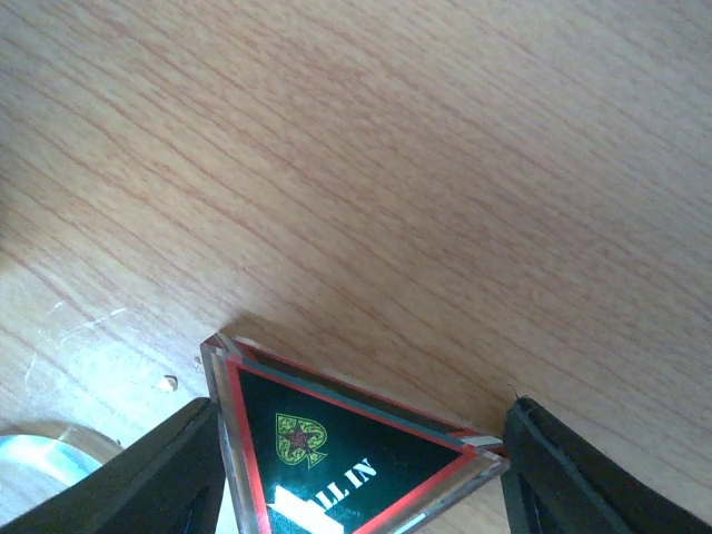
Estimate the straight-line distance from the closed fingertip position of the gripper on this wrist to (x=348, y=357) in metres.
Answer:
0.014

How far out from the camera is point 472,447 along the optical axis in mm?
90

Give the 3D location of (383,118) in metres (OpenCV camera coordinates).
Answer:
(0.006, -0.031, 0.091)

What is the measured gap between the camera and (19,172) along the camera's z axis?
0.319 ft

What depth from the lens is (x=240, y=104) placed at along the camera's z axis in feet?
0.304

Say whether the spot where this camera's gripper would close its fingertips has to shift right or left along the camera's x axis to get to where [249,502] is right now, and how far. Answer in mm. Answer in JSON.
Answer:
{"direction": "left", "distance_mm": 25}

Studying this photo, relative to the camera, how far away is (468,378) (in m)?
0.097

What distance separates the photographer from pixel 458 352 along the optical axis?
0.316 ft

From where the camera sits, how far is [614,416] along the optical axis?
96 millimetres

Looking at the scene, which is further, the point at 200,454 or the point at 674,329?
the point at 674,329

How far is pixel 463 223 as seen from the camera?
0.093m

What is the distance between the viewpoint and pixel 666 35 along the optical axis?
8.6 cm

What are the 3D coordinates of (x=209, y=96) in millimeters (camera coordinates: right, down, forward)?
(-32, -36, 93)

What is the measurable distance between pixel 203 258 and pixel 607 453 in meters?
0.101

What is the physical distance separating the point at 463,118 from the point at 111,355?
0.313 feet

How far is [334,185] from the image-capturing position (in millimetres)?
94

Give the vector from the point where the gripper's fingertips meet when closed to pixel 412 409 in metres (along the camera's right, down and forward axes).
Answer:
(0.011, -0.002, 0.003)

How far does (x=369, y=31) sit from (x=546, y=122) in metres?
0.041

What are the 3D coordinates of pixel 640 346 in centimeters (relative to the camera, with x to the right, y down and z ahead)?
(6.2, 1.7, 9.4)

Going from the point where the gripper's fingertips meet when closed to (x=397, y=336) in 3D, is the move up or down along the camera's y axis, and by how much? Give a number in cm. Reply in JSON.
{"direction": "up", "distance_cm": 1.8}

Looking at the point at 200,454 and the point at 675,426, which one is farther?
the point at 675,426

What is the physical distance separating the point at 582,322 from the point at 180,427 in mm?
83

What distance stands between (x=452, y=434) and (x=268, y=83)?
0.274 ft

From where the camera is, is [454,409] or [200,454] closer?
[200,454]
